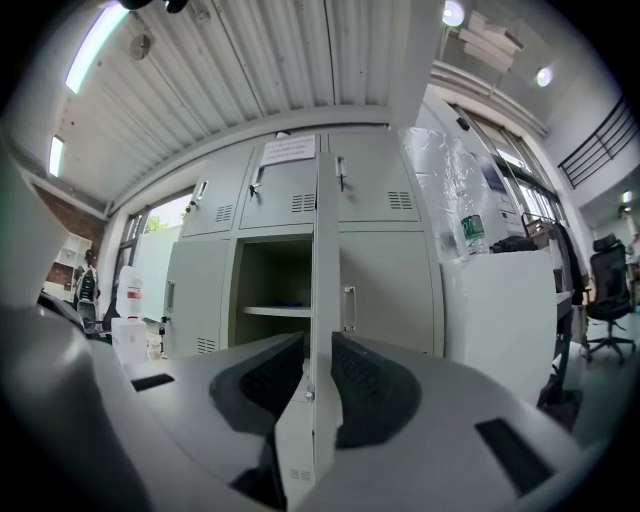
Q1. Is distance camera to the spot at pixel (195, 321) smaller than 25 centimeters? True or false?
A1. false

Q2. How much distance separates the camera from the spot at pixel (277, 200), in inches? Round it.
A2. The camera is 18 inches from the spot at pixel (277, 200).

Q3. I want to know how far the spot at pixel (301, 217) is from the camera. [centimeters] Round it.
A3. Depth: 42 centimeters.

